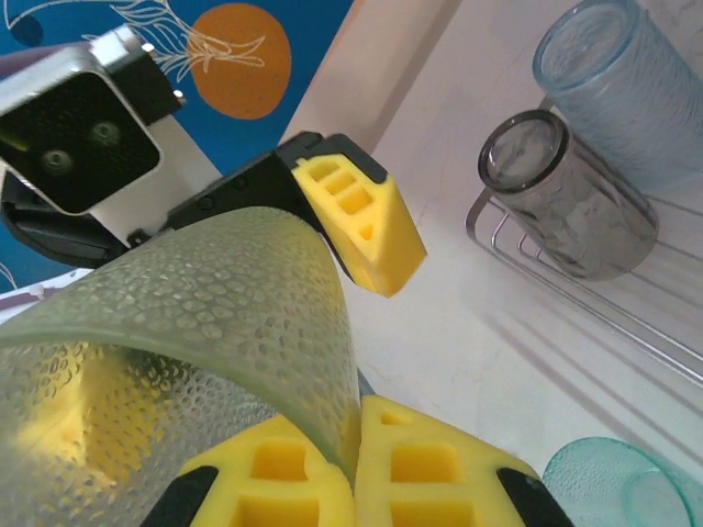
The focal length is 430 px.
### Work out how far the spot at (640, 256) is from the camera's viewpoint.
Roughly 330 mm

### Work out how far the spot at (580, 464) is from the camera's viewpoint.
Roughly 251 mm

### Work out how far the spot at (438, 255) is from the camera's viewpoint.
Roughly 532 mm

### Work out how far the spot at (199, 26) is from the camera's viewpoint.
Roughly 607 mm

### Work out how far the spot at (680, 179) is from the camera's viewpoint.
Roughly 333 mm

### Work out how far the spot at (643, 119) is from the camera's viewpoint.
Roughly 282 mm

